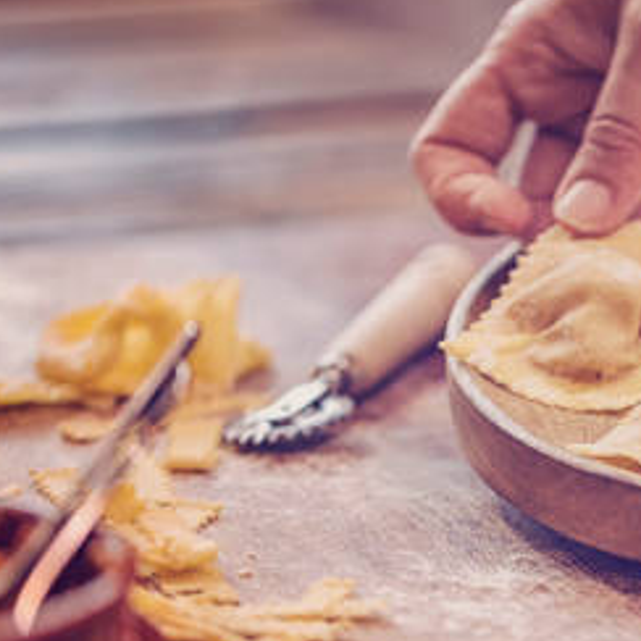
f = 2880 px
[request] The wooden handle of pastry cutter @ [403, 316] — how wide is it in reality? Reply in plain English.
[reply] The width of the wooden handle of pastry cutter @ [403, 316] is 20 millimeters.
[request] Checking: how far is the wooden handle of pastry cutter @ [403, 316] from my camera right now? Reply in plain English.
[reply] Along the camera's viewing axis, the wooden handle of pastry cutter @ [403, 316] is 776 millimeters out.
